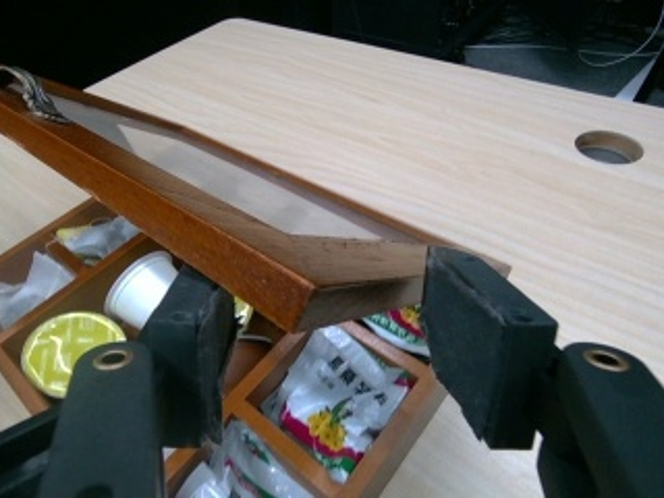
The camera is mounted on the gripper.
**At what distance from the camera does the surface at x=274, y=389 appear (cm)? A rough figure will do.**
About 22 centimetres.

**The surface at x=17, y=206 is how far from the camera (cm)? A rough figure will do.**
About 39 centimetres.

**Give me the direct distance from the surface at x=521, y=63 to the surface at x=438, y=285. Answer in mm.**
About 1970 millimetres.

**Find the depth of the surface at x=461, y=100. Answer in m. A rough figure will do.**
About 0.47 metres.

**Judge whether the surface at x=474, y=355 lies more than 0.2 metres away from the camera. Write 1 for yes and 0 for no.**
0

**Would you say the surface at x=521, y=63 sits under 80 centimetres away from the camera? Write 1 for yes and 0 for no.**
0

